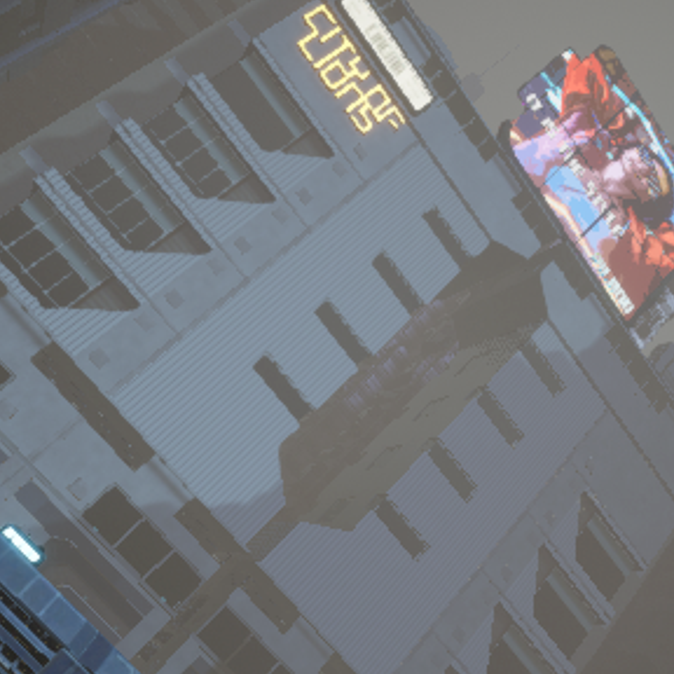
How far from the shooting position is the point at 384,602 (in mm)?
48100

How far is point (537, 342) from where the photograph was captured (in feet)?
194

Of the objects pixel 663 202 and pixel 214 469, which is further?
pixel 663 202

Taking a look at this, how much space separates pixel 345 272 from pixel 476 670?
29407 mm

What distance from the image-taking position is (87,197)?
46.8 metres

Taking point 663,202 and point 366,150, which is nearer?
point 366,150

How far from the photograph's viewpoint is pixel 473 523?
173 feet

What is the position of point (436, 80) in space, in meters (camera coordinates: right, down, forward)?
(7.70, -19.14, 61.83)

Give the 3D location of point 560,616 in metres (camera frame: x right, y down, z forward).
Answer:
(17.29, 21.58, 54.89)

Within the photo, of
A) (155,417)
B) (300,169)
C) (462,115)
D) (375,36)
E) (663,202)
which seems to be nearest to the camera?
(155,417)

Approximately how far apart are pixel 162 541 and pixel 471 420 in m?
24.1

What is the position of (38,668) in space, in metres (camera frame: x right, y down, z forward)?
(-6.85, 7.59, 16.17)

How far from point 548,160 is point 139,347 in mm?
37297

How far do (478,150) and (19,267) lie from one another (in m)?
36.5

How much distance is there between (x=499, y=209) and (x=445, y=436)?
18.8 m

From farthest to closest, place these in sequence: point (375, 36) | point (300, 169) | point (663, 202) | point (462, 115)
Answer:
point (663, 202) → point (462, 115) → point (375, 36) → point (300, 169)

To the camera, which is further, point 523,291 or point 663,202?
point 663,202

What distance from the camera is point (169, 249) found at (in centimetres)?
4823

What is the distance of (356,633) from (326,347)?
62.6 ft

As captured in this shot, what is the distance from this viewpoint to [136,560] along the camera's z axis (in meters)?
42.1

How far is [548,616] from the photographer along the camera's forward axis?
54422mm

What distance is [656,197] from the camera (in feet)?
226

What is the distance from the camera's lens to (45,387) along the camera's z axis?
42263 mm
